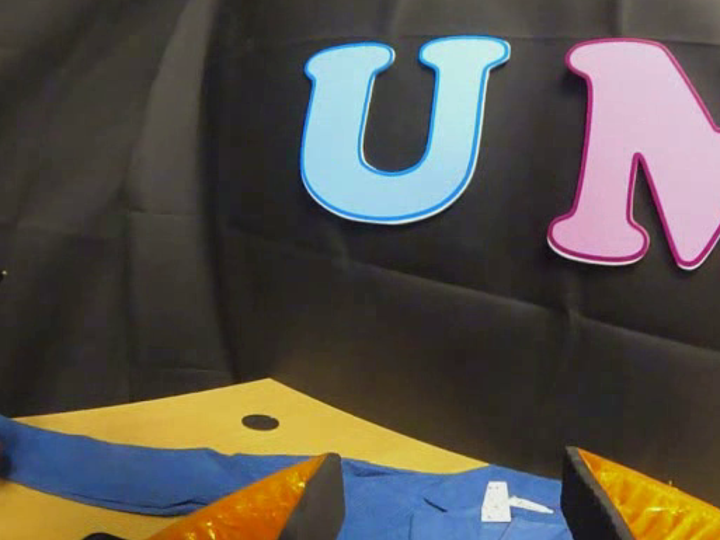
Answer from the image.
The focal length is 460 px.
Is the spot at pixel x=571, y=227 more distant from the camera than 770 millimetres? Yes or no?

No.

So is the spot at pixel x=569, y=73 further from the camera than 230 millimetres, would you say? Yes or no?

Yes.

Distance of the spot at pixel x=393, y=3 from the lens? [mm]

About 577 millimetres.

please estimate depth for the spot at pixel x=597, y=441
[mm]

About 439 millimetres.

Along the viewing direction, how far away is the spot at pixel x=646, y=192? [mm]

About 388 millimetres.

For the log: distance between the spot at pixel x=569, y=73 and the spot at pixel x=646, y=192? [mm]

About 185 millimetres.

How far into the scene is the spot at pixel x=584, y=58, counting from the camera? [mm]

About 418 millimetres.

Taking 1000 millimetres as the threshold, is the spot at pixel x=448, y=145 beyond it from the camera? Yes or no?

No.

